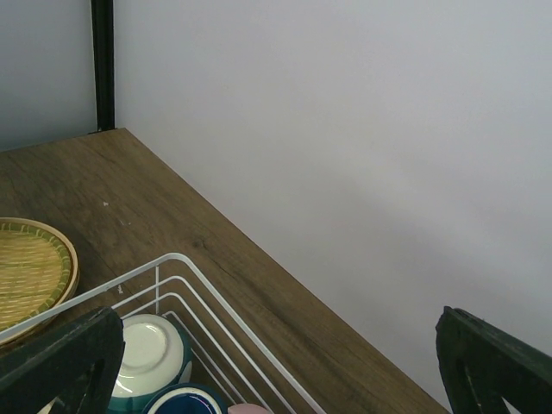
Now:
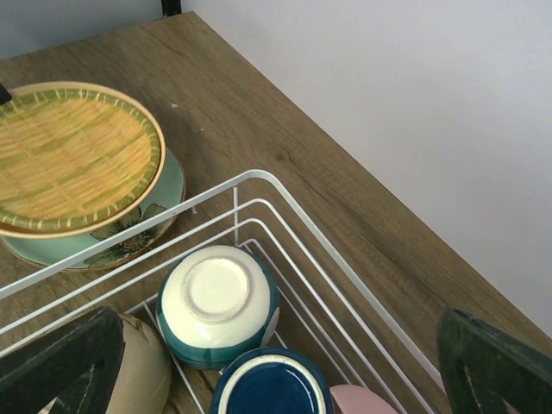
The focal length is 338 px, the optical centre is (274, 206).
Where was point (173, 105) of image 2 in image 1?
[105, 203]
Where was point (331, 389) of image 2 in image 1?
[229, 408]
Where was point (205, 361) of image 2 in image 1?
[127, 411]
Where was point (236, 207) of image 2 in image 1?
[157, 283]
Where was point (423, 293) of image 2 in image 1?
[311, 347]
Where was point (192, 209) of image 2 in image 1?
[119, 287]
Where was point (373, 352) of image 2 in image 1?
[272, 398]
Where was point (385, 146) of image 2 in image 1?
[276, 234]
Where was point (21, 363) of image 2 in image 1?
on the gripper
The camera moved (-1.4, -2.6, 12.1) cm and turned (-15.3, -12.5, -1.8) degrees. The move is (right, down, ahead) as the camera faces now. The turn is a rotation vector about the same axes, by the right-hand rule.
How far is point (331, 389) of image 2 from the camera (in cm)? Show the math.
Match in image 1: (229, 408)
Lens distortion: small
Without the rotation = (229, 408) rotated by (15.3, 12.5, 1.8) degrees = (300, 299)
Shift in y = 299 - 389 = -90 px
Pixels from centre = 299 - 206 = 93 px
Depth = (focal length * move down - pixels from centre * move ahead) / shift = (338 * (-2.6) - 93 * 12.1) / (-90) = (-878.8 - 1125.3) / (-90) = -2004.1 / (-90) = 22.3 cm
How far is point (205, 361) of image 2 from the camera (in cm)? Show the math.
Match in image 1: (127, 411)
Lens distortion: small
Without the rotation = (127, 411) rotated by (15.3, 12.5, 1.8) degrees = (215, 291)
Shift in y = 291 - 361 = -70 px
Pixels from centre = 291 - 206 = 85 px
Depth = (focal length * move down - pixels from centre * move ahead) / shift = (338 * (-2.6) - 85 * 12.1) / (-70) = (-878.8 - 1028.5) / (-70) = -1907.3 / (-70) = 27.2 cm
